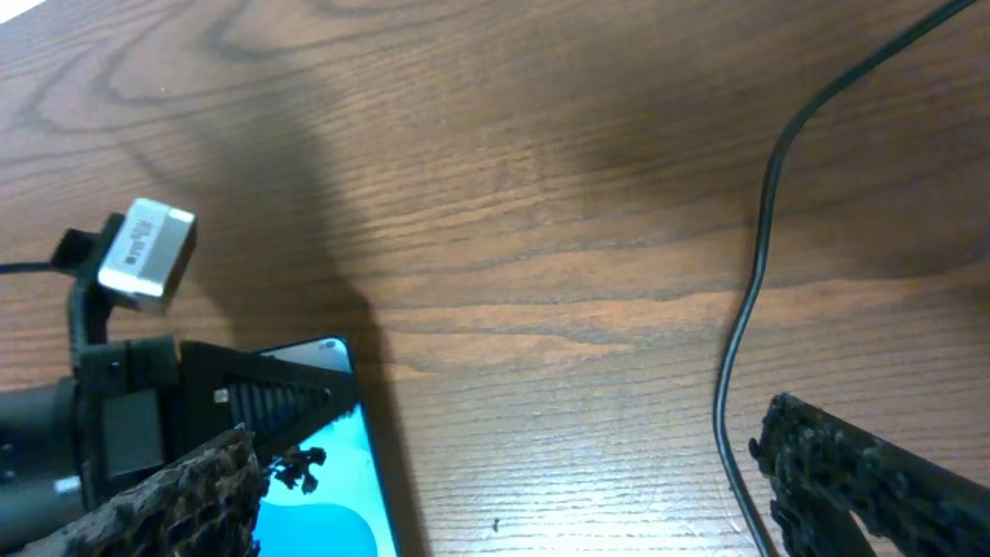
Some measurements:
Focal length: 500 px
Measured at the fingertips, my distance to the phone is 20 centimeters.
